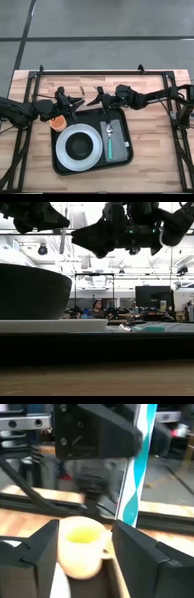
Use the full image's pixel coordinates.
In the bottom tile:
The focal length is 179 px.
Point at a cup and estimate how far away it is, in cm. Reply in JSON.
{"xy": [83, 544], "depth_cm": 28.6}
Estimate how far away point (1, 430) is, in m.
0.14
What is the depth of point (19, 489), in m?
0.69
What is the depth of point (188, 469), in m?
3.98
